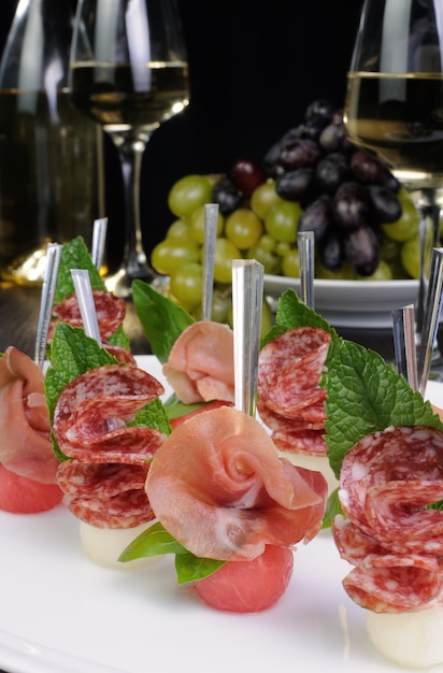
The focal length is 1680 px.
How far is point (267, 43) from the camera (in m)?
1.23
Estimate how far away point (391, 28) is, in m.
0.73
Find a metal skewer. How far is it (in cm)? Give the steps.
Location: (246, 330)
Edge pixels: (245, 413), (247, 259)
Size in the image = sqrt((247 - 245)^2 + (413 - 259)^2) = 154 px
True size: about 4.4 cm
Depth = focal length * true size / size in the image = 1680 * 4.4 / 154 = 48.0 cm
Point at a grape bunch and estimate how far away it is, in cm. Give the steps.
Location: (290, 208)
Edge pixels: (153, 251), (406, 192)
Size in the image = sqrt((406 - 153)^2 + (251 - 192)^2) = 260 px
True size: about 13.8 cm
Depth = focal length * true size / size in the image = 1680 * 13.8 / 260 = 89.2 cm
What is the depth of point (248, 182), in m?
0.92
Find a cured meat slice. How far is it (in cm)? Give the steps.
Location: (232, 488)
Edge pixels: (155, 458), (320, 523)
Size in the image = sqrt((320 - 155)^2 + (523 - 458)^2) = 177 px
True size: about 5.1 cm
Depth = focal length * true size / size in the image = 1680 * 5.1 / 177 = 48.4 cm
